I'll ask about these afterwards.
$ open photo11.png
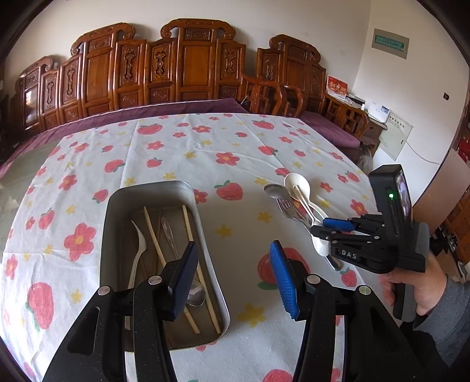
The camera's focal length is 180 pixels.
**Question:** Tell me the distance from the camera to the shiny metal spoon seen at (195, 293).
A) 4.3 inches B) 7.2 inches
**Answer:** B)

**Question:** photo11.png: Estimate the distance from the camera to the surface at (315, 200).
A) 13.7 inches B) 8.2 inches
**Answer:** A)

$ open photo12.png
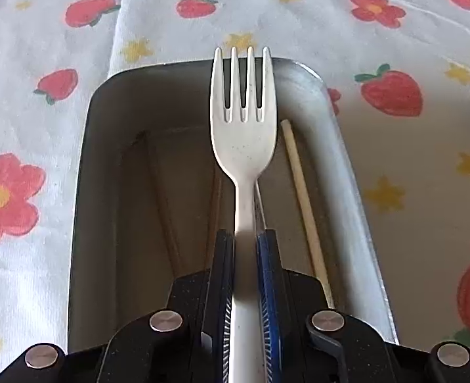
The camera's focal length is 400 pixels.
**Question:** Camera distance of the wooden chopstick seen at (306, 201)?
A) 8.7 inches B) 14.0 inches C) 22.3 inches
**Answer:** A)

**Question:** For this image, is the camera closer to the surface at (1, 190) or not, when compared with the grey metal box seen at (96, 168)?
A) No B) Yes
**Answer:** A)

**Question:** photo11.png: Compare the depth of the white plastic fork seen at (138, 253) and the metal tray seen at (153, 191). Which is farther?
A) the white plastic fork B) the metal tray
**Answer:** B)

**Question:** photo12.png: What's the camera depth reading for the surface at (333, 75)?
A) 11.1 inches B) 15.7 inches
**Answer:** A)

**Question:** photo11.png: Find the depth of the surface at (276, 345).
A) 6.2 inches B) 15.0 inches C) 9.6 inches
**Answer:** A)

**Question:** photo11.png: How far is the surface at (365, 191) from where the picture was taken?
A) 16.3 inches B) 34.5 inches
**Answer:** A)

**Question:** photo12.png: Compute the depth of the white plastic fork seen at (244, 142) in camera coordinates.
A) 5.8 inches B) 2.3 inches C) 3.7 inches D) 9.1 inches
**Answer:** A)

